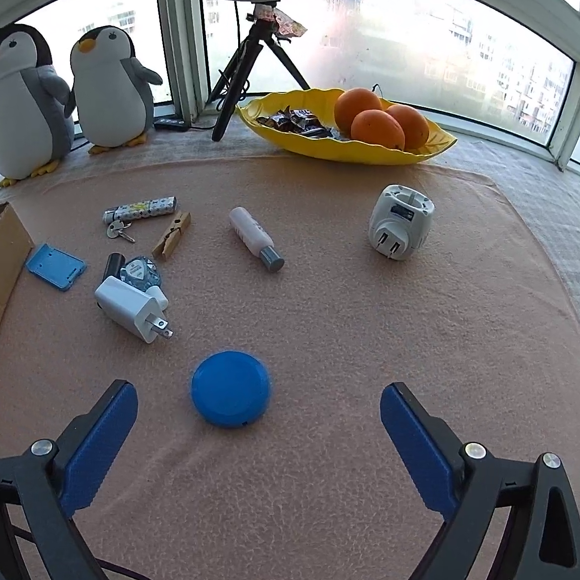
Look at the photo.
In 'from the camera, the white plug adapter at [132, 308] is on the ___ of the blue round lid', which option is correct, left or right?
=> left
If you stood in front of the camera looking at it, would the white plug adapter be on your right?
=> yes
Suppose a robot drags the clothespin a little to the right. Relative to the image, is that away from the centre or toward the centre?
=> toward the centre
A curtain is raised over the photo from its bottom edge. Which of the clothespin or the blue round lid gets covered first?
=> the blue round lid
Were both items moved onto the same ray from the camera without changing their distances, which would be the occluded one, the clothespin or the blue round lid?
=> the clothespin
